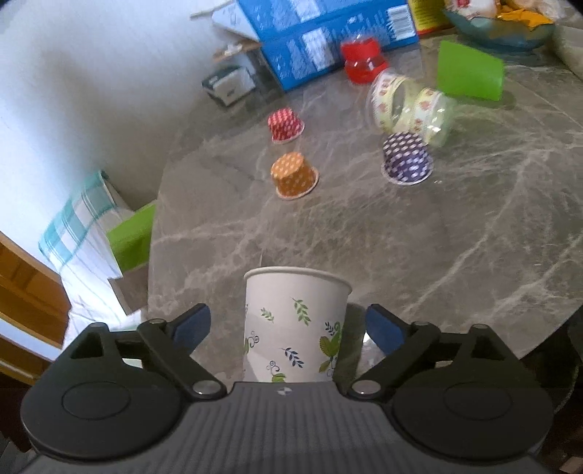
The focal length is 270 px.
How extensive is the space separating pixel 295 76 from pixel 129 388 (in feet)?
1.71

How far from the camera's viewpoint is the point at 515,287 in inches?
5.56

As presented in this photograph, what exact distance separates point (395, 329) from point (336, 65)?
49.9cm

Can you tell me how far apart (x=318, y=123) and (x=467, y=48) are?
232 mm

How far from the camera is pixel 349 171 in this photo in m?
0.27

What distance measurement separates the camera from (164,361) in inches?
2.53

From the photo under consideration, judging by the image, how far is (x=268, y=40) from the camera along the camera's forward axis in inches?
14.52

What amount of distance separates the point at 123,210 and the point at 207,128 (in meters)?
0.40

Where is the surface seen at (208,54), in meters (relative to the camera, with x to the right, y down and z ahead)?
(-0.212, -0.490, 0.556)

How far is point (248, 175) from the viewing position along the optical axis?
34.6 cm

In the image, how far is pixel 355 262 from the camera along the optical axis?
212mm

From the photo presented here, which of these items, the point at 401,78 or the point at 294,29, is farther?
the point at 294,29

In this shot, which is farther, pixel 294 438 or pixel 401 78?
pixel 401 78

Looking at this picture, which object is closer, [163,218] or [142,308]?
[163,218]

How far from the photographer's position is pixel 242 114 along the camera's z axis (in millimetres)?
478

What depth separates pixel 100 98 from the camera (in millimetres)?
533

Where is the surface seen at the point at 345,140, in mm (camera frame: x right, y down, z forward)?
(66, -122, 301)
